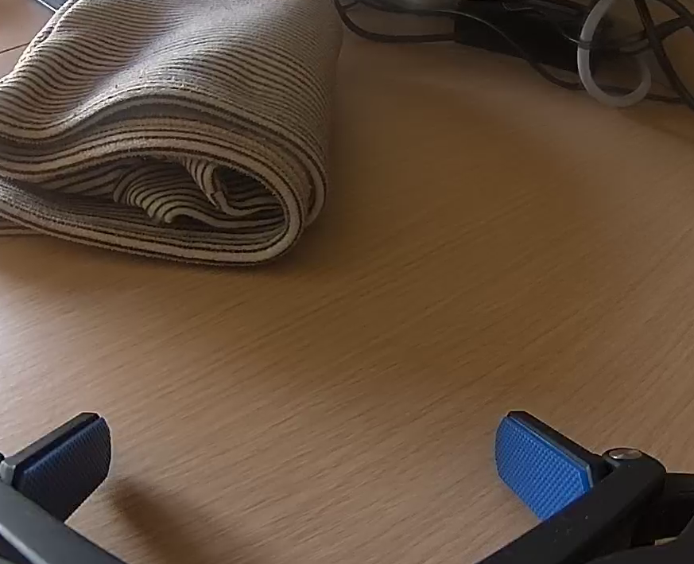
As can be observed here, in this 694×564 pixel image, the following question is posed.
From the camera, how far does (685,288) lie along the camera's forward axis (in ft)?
0.73

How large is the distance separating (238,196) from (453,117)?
164 millimetres

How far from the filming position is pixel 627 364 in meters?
0.19

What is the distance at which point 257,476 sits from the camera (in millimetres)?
163

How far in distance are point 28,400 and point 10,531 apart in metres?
0.13

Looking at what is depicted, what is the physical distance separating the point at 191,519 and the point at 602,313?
0.16 meters

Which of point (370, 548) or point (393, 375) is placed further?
point (393, 375)

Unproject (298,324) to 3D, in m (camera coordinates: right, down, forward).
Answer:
(-0.017, 0.015, 0.209)

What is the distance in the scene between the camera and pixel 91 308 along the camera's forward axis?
0.21 meters

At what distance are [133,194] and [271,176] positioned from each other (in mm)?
60

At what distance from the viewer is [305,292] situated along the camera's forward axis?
0.727 feet

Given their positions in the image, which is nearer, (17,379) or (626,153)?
(17,379)

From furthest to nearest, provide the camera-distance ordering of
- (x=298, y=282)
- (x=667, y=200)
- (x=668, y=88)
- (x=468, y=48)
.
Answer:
(x=468, y=48) → (x=668, y=88) → (x=667, y=200) → (x=298, y=282)

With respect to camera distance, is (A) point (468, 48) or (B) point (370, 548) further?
(A) point (468, 48)

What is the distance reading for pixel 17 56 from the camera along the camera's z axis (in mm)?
442

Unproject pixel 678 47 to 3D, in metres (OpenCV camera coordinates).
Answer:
(0.223, -0.154, 0.334)

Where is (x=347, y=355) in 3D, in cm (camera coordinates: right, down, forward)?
(0.0, 2.4, 19.8)

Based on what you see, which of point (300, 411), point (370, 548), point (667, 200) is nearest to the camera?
point (370, 548)

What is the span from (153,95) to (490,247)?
14.6cm

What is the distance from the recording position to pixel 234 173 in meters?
0.22

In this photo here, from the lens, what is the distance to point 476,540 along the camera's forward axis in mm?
148

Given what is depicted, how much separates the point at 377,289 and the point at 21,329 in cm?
13.7

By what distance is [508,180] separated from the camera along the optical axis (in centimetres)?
28.3
